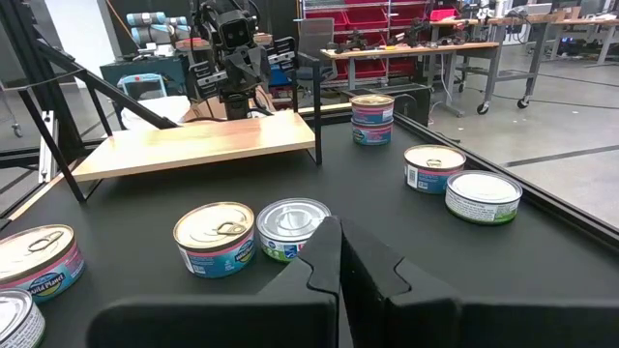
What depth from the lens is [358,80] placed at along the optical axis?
12.422 ft

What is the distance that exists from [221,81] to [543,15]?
3944mm

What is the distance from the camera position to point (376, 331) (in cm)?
6.5

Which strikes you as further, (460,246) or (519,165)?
(519,165)

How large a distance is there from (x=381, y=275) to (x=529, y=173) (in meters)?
2.672

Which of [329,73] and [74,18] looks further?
[74,18]

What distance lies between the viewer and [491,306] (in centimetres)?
3.5

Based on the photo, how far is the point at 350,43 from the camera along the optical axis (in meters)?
3.406

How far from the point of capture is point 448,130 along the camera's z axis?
311.6cm

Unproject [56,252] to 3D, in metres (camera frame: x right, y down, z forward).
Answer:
(-0.256, 0.077, 0.313)

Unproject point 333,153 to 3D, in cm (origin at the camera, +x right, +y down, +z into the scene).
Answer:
(4.2, -4.4, 60.9)

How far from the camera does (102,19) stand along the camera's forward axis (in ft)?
15.701

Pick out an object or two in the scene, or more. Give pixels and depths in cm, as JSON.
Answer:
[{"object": "silver-topped tin", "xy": [292, 222], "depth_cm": 35.0}, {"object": "shelf", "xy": [193, 145], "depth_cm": 55.7}]

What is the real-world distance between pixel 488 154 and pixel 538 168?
0.371 m

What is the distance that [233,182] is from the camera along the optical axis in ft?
1.727

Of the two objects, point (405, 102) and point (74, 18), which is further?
point (74, 18)

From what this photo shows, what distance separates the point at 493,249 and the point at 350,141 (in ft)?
1.223

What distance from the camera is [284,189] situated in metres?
0.490
